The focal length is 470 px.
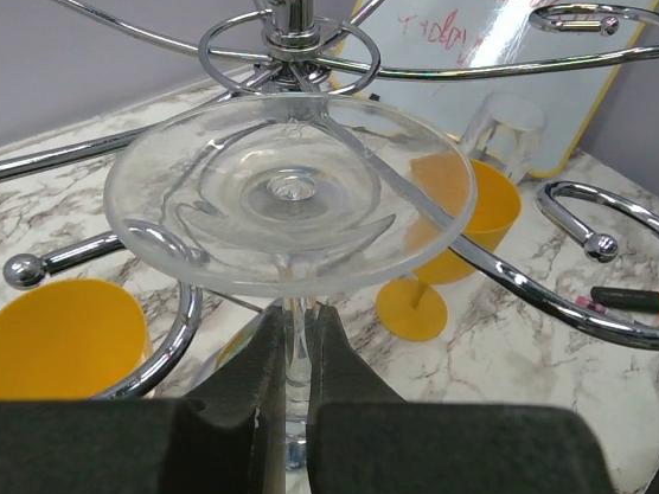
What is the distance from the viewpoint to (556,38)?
1.898 ft

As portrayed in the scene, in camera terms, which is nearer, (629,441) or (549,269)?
(629,441)

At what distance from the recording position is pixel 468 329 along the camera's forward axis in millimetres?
468

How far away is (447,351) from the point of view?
17.70 inches

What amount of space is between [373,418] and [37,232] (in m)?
0.547

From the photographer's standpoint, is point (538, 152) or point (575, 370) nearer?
point (575, 370)

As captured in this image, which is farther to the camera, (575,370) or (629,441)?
(575,370)

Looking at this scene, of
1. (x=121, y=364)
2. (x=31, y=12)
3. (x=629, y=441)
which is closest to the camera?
(x=121, y=364)

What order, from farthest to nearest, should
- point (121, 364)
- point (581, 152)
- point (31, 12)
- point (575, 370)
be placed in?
point (581, 152) > point (31, 12) > point (575, 370) > point (121, 364)

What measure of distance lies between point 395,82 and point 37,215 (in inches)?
18.80

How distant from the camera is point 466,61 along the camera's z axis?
0.619 metres

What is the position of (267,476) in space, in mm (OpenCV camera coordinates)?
(-9, 32, 64)

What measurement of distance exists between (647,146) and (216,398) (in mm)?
762

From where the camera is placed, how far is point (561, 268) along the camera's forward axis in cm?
53.8

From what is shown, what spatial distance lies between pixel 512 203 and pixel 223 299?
279mm

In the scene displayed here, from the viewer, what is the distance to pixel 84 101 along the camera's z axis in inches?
23.70

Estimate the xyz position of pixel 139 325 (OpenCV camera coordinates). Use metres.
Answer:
(-0.110, 0.045, 0.266)

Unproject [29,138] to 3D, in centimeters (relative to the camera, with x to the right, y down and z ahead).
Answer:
(-37.5, -13.6, 57.6)

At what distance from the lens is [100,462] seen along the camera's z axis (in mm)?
30

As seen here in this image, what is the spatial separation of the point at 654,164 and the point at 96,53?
0.764 m

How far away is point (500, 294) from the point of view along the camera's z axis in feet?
1.647

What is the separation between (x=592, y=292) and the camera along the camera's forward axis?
0.516m

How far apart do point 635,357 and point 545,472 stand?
21.35 inches
